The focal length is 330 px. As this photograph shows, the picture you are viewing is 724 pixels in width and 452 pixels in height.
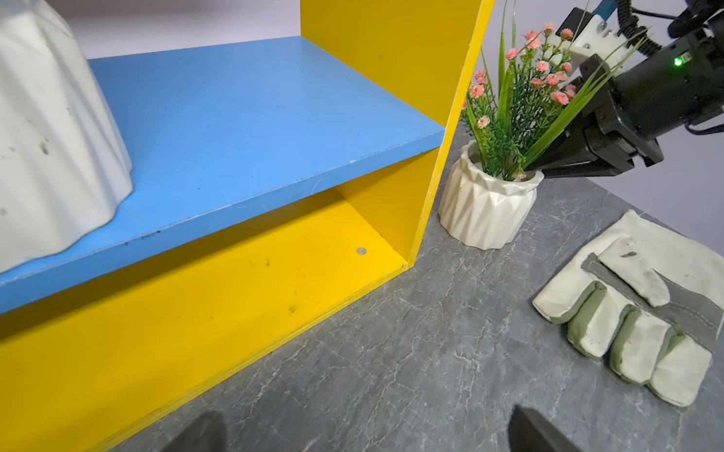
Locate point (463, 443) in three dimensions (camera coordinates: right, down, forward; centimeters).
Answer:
(7.1, 14.3, 22.1)

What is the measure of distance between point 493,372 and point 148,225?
0.849 feet

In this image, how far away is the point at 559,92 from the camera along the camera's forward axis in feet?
0.867

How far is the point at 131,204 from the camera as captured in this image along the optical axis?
147 millimetres

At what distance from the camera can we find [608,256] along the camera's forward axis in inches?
14.21

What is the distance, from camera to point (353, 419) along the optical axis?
0.741ft

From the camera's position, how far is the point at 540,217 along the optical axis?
41.5 cm

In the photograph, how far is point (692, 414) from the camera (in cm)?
25.5

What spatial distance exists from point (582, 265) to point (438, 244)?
0.154m

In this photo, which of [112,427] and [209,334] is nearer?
[112,427]

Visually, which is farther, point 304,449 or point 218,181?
point 304,449

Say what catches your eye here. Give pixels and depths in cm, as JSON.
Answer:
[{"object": "work glove", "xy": [638, 305], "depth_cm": 32.0}]

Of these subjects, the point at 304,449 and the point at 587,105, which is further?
the point at 587,105

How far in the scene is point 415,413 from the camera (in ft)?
0.764

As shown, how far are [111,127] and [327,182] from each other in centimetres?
9.9

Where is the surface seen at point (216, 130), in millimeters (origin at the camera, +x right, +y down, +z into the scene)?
(-86, -53, 197)

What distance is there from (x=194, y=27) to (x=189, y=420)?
440 mm

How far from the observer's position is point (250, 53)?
0.290 m
